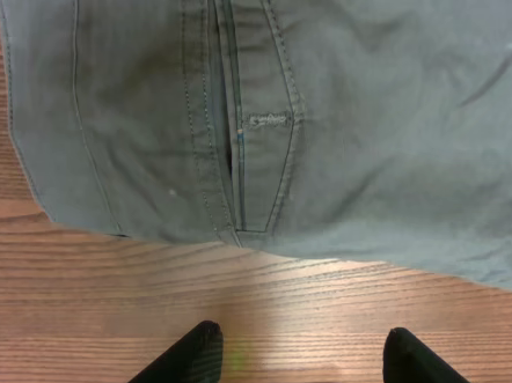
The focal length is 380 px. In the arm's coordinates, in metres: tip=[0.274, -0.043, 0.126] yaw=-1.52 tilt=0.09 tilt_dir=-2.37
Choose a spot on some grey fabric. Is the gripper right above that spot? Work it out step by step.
Grey fabric: at (434, 134)
Spot straight below the gripper: (290, 147)
Offset right in the picture ≈ 0.083 m
Offset up in the picture ≈ 0.008 m
Picture right, in the arm's axes = (cos(yaw), sin(yaw)) = (cos(-1.52), sin(-1.52)) = (0.051, -0.999)
Picture up, in the arm's axes = (-sin(yaw), cos(yaw)) = (0.999, 0.051)
Move = offset right × picture right + offset up × picture up = 0.083 × (0.051, -0.999) + 0.008 × (0.999, 0.051) = (0.012, -0.083) m
New position = tip + move = (0.274, -0.043) + (0.012, -0.083) = (0.286, -0.126) m
Distance to move = √(0.012² + (-0.083)²) = 0.084 m
Lined up (within 0.02 m)? 0.084 ≥ 0.02, so no
